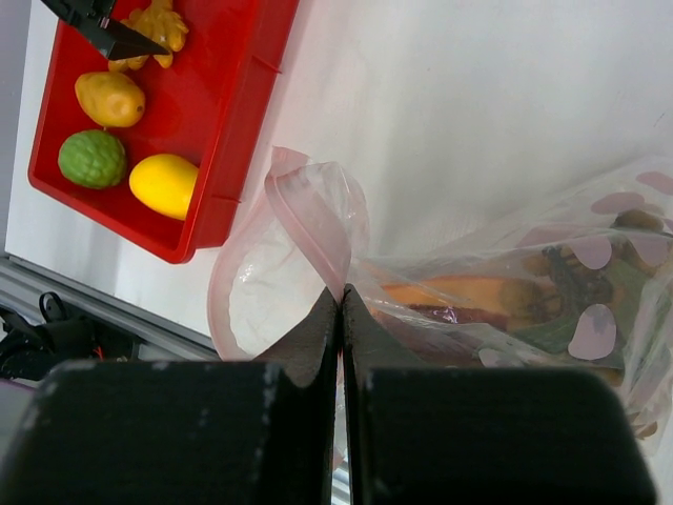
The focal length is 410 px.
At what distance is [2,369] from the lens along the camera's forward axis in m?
0.469

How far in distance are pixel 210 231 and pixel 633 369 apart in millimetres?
405

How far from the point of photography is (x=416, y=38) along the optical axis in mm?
392

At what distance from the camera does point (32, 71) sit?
658mm

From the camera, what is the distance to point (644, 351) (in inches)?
11.74

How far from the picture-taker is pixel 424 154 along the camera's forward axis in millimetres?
393

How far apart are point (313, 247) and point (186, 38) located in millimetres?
492

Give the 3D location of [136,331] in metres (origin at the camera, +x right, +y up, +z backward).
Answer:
(-0.270, -0.101, -0.539)

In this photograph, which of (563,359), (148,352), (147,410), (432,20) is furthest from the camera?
(148,352)

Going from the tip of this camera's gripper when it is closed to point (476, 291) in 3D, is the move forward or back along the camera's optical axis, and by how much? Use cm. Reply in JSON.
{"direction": "forward", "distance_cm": 20.0}

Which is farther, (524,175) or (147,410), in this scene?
(524,175)

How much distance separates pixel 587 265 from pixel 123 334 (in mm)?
541

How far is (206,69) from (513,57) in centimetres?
35.3

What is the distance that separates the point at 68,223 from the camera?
626 millimetres

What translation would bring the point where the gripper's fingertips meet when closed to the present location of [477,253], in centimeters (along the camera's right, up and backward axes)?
(12.3, 1.9, -21.5)

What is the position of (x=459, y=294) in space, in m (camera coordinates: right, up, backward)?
(0.101, -0.033, -0.354)

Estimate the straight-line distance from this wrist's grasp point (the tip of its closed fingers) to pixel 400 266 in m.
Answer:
0.248

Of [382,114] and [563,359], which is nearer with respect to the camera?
[563,359]

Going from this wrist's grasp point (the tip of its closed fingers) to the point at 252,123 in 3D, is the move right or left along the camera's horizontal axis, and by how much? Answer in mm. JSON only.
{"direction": "left", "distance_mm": 94}

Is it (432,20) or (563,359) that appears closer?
(563,359)

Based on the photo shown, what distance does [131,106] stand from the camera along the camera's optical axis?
19.97 inches

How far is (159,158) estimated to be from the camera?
0.471m

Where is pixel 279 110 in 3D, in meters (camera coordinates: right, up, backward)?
(-0.070, 0.163, -0.463)

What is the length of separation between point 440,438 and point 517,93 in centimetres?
38.8

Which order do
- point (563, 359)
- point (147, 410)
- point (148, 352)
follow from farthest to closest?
1. point (148, 352)
2. point (563, 359)
3. point (147, 410)

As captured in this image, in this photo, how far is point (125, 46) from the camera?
1.433ft

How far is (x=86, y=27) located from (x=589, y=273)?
529 mm
